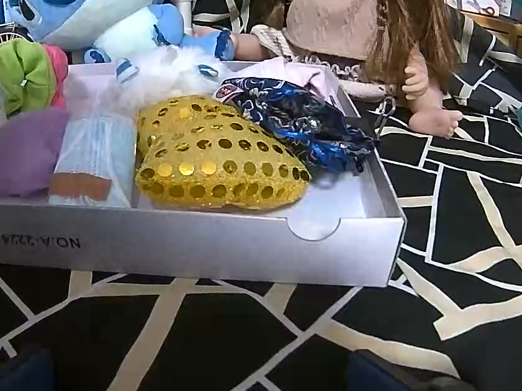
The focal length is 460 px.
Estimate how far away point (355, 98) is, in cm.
36.2
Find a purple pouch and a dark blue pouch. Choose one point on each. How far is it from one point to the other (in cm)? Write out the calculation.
Purple pouch: pixel (22, 157), depth ≈ 22.3 cm
Dark blue pouch: pixel (303, 121), depth ≈ 20.3 cm
Gap across the image ≈ 13.9 cm
Depth gap = 22.3 - 20.3 = 2.0 cm
Distance = √(gap across the image² + depth gap²) = √(13.9² + 2.0²) = 14.0 cm
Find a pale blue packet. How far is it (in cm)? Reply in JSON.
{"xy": [91, 157], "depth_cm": 21.6}
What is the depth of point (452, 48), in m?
0.303
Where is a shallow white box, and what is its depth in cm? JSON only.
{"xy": [110, 245], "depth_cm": 18.3}
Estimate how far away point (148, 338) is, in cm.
16.4
